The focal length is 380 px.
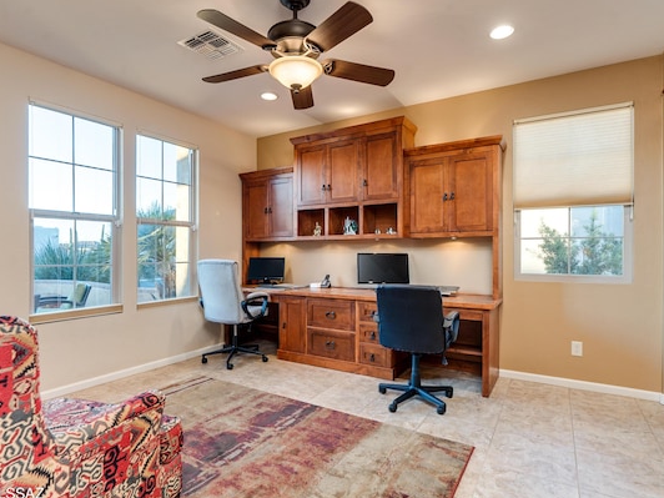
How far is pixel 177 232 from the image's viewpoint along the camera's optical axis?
4.28 m

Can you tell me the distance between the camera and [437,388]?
305cm

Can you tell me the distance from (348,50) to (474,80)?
1.29 metres

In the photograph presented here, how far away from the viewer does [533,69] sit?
324 centimetres

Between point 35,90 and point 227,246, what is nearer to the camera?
point 35,90

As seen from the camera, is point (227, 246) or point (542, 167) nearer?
point (542, 167)

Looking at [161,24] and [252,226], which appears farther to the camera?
[252,226]

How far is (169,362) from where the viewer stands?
4.03m

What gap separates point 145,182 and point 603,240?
173 inches

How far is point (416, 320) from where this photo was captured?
2.79 m

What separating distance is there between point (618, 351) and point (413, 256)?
195cm

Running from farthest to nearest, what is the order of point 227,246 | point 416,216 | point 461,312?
point 227,246 → point 416,216 → point 461,312

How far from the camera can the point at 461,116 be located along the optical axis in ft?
12.4

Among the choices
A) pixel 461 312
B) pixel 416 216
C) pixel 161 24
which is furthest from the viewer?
pixel 416 216

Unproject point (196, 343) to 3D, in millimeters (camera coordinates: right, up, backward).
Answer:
(-1587, -1114, -4405)

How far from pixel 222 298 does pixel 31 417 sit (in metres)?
2.92

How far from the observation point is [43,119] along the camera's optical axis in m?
3.13

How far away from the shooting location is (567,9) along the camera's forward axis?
2434 millimetres

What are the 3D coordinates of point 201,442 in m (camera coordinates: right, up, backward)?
(-0.83, -1.23, -2.37)

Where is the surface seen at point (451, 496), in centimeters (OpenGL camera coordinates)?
(59, -122, -185)

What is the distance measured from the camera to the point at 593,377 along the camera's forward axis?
3.21 metres

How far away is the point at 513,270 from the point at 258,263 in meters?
3.05

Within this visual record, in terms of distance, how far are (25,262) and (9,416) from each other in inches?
99.7
